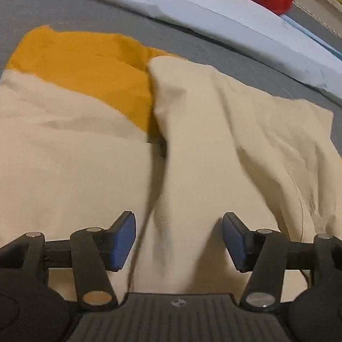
**point (87, 330) further than 0.82 inches from cam**
Yes

**I'd like to know the distance between point (340, 18) and point (268, 339). (Unit: inches)**
51.0 inches

**Point (340, 18) closer than 77 inches to the lens?**
Yes

**Estimate, in the real 3D scene, the distance from point (87, 330) to point (247, 335). (Unit: inches)**
1.4 inches

**3.1 inches — is point (247, 335) closer than that to the camera?**
Yes

**Please tell me the depth of point (193, 299) as seen from the camera. (Unit: inches)**
2.5 inches

**What's the depth of point (14, 322) in this frame? (Unit: inches)**
1.9 inches

